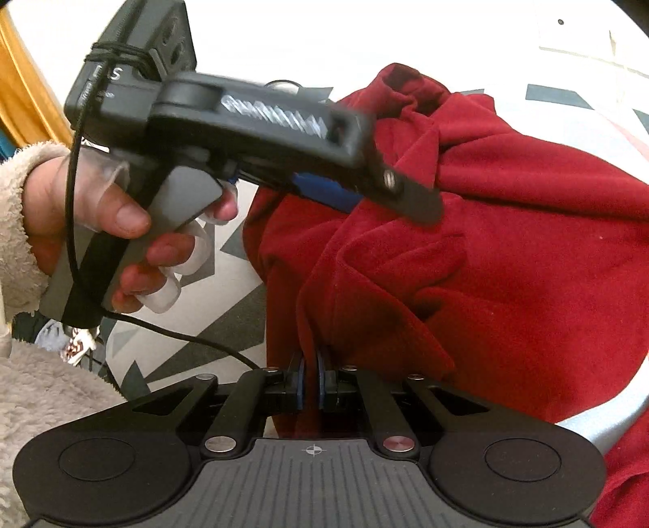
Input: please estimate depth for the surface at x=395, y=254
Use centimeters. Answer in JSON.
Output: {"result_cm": 15.0}
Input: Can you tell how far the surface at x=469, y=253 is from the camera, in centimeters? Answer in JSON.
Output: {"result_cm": 14.3}
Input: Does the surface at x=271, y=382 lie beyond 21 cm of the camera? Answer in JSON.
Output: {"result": false}
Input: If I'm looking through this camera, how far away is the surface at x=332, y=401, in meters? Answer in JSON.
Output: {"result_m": 0.090}
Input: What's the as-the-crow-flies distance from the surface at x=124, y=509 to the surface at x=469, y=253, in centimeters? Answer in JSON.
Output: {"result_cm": 16.7}
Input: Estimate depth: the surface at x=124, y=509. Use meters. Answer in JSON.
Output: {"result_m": 0.033}
